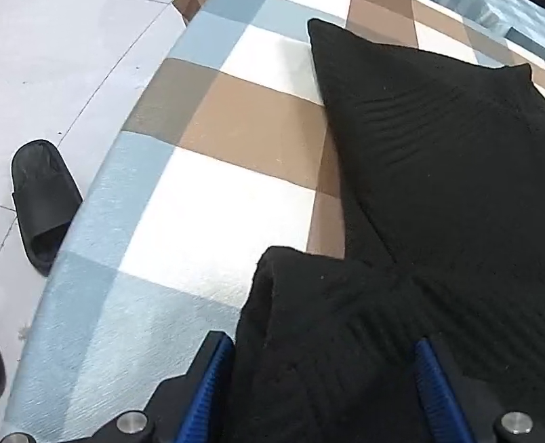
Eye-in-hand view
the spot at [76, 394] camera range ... 0.122 m
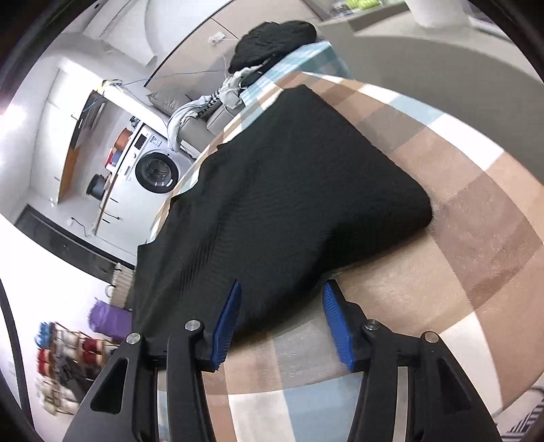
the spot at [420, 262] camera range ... 0.112 m
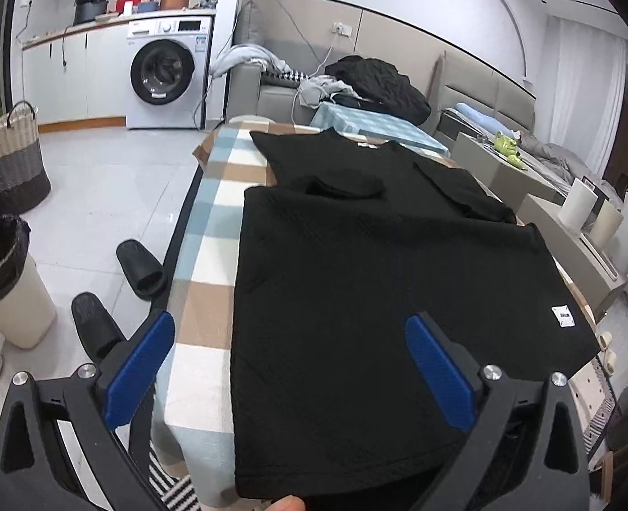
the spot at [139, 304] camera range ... 0.751 m
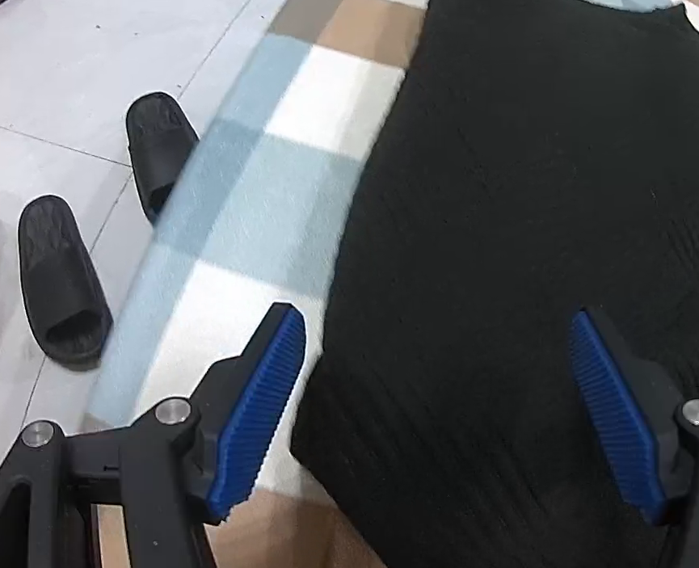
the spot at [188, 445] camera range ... 0.079 m
